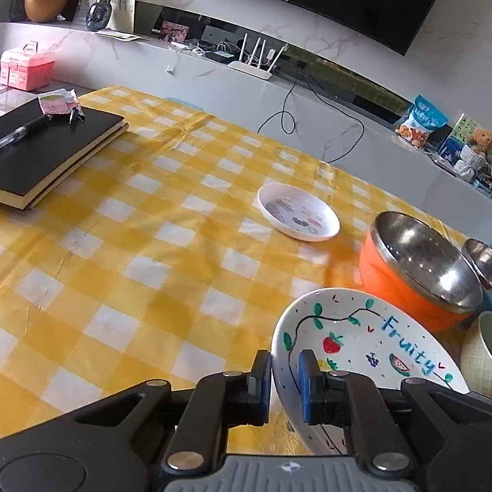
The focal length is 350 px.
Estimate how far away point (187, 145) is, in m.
0.41
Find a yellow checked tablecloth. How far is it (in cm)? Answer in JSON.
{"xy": [100, 291], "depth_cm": 21.4}
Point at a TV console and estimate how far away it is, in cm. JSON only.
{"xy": [335, 118], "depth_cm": 140.1}
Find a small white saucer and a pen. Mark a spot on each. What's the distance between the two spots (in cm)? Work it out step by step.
Small white saucer: at (298, 212), depth ≈ 39.1 cm
Pen: at (7, 141), depth ≈ 23.4 cm
Offset across the image ≈ 28.6 cm
Depth offset = 39.1 - 23.4 = 15.7 cm
Total distance = sqrt(offset across the image^2 + depth offset^2) = sqrt(28.6^2 + 15.7^2) = 32.6 cm
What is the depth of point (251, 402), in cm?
9.9
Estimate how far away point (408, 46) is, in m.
1.27
